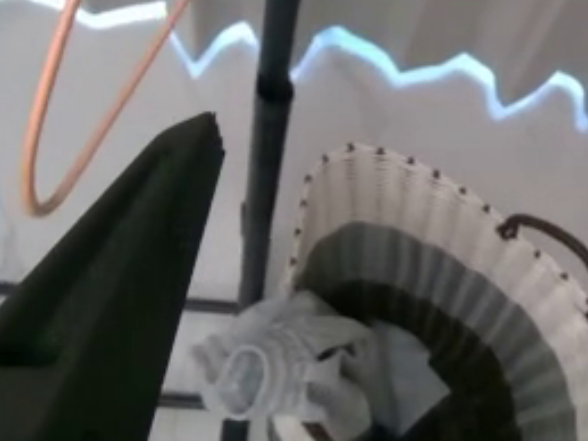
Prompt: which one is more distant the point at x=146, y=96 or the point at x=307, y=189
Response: point at x=146, y=96

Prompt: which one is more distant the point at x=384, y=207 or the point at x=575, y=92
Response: point at x=575, y=92

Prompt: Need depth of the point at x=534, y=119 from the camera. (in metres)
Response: 1.39

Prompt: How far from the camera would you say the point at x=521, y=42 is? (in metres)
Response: 1.27

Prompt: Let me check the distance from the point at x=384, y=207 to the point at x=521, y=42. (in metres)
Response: 0.56

